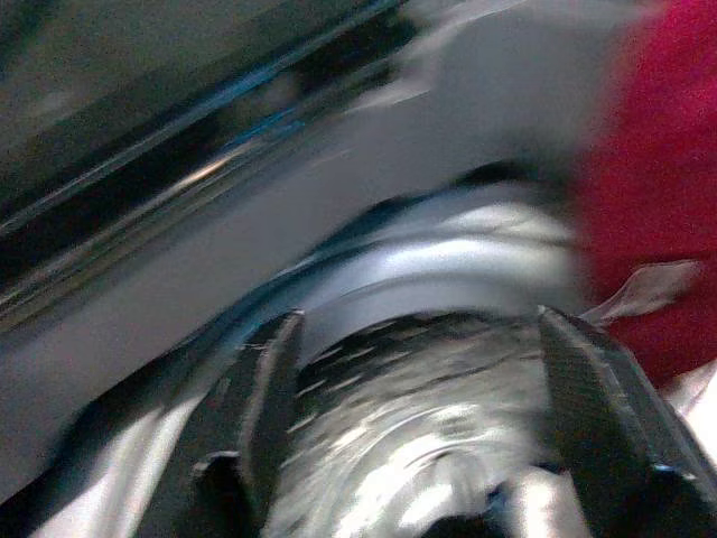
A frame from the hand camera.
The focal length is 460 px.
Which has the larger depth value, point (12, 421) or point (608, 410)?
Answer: point (12, 421)
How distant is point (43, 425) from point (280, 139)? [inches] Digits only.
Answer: 6.9
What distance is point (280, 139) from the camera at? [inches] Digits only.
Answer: 8.4
